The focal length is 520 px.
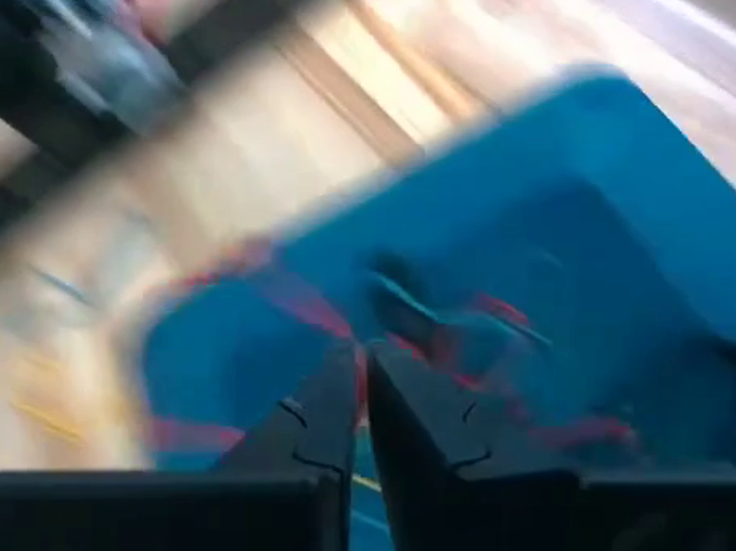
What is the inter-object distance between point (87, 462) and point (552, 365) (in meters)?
0.271

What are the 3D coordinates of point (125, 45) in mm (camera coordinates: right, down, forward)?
(-173, -165, 358)

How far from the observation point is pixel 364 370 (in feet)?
0.315

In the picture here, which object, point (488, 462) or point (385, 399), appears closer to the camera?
point (488, 462)

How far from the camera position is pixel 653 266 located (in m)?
0.260

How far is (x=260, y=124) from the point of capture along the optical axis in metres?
0.359

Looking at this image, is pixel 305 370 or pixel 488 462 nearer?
pixel 488 462

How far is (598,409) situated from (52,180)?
1.307ft

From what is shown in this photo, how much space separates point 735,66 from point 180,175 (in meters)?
0.334

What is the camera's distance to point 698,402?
234 millimetres

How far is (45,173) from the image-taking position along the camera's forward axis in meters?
0.380

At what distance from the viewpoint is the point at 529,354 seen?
0.258 m

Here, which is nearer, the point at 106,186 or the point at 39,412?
the point at 39,412

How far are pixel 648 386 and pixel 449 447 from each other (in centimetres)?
21.1

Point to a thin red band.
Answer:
(318, 309)

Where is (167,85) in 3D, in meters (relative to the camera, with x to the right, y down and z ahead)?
(-0.148, -0.140, 0.373)

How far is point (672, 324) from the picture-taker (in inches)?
9.76

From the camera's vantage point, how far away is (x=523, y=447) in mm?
66
